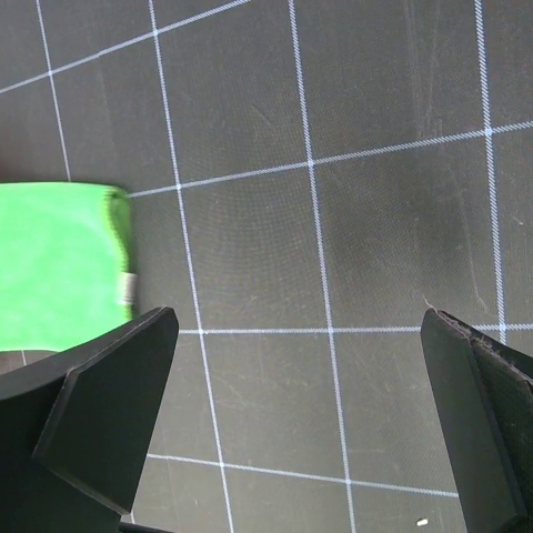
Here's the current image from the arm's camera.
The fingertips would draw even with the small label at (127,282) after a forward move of 13 centimetres.
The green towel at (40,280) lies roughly 32 centimetres from the fingertips.
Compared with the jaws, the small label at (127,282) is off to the left.
